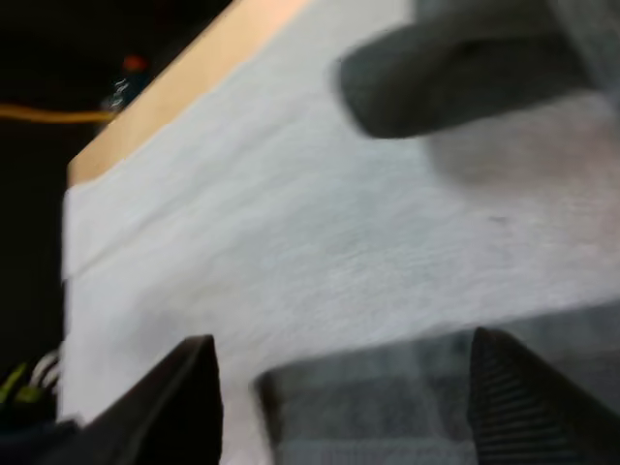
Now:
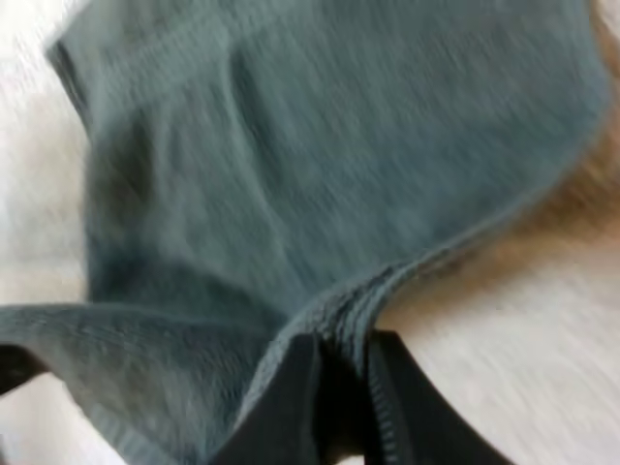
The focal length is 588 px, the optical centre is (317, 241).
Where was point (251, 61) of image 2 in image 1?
out of view
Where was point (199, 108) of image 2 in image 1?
out of view
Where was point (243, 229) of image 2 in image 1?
out of view
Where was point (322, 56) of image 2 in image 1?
out of view
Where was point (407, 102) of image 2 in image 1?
out of view
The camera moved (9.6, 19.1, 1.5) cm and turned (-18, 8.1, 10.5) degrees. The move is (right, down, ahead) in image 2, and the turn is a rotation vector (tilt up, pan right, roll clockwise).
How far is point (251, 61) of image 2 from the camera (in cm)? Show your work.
Same point in image 1: out of view, so can't triangulate
Depth: about 26.8 cm
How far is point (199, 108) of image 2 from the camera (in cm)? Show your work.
Same point in image 1: out of view, so can't triangulate
Depth: about 29.4 cm
